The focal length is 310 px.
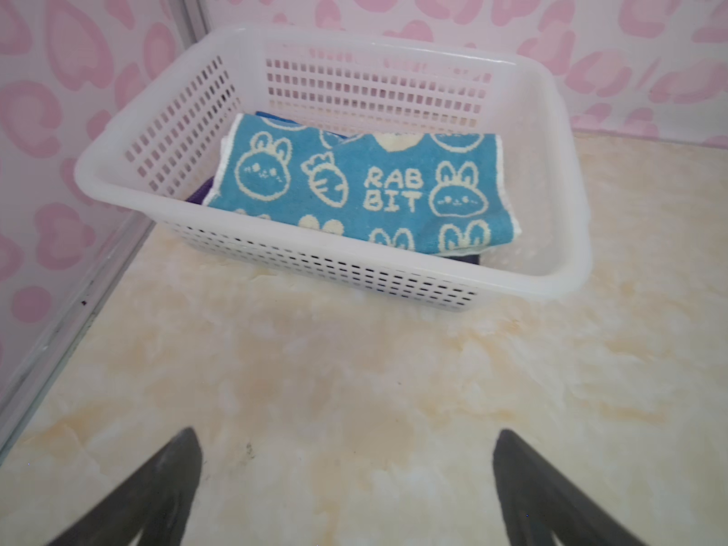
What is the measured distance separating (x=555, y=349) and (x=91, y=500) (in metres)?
0.360

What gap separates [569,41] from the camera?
0.393 metres

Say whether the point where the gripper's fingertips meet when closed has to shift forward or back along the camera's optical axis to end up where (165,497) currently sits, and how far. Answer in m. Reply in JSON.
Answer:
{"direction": "back", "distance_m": 0.020}

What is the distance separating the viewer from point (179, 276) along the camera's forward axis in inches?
11.03

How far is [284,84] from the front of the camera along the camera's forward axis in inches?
15.12

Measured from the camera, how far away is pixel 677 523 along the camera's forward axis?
0.699 ft

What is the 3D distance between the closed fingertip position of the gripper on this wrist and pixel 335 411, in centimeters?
14.6

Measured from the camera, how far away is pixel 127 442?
0.684ft

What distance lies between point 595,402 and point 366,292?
0.645ft

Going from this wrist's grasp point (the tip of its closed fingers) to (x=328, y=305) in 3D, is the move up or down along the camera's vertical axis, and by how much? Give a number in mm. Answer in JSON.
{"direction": "up", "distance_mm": 23}

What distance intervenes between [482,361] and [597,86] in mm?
404

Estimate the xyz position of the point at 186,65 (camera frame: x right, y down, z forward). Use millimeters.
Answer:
(-168, -184, 277)

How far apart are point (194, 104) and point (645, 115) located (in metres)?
0.577

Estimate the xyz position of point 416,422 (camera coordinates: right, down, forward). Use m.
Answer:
(0.038, 0.104, 0.232)

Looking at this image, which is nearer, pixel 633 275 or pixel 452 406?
pixel 452 406

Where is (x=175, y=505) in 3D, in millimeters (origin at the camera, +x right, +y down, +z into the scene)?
(-50, 58, 78)

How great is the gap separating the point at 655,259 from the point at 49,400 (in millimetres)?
554

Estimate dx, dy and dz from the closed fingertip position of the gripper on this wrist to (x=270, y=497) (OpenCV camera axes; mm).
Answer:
(-56, 89, 106)

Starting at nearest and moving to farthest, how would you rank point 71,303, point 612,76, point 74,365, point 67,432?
point 67,432 < point 74,365 < point 71,303 < point 612,76

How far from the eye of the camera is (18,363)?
0.883 ft

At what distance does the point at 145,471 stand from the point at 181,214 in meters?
0.168

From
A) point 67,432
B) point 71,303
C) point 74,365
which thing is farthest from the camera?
point 71,303

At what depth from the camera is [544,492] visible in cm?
7.3

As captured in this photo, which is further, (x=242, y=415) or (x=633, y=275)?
(x=633, y=275)

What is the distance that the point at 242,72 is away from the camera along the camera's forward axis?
0.343 meters

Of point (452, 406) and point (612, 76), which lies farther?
point (612, 76)

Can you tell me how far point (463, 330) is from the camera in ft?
0.896
